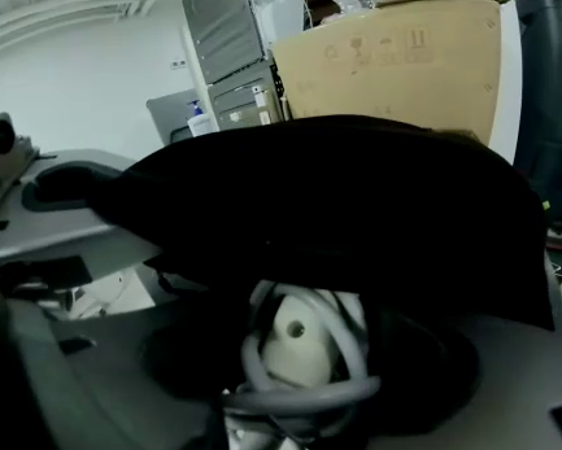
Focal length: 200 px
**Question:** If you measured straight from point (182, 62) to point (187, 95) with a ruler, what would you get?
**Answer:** The vector from point (182, 62) to point (187, 95) has a length of 0.51 m.

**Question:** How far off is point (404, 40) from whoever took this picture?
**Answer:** From the lens, point (404, 40) is about 0.22 m away.

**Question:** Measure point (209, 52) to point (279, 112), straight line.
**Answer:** Straight-line distance, point (209, 52) to point (279, 112): 0.75 m.

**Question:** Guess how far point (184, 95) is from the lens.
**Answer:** The estimated depth of point (184, 95) from the camera is 1.96 m.

